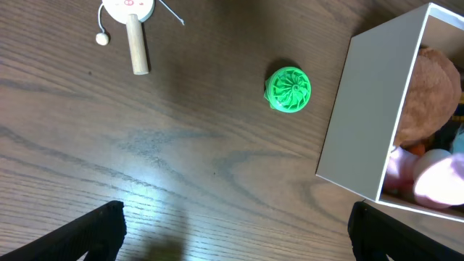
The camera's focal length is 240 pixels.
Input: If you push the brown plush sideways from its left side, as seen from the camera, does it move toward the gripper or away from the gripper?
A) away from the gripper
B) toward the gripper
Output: A
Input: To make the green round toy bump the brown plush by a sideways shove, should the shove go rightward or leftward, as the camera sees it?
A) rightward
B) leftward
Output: A
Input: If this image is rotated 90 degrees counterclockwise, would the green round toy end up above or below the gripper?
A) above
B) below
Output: A
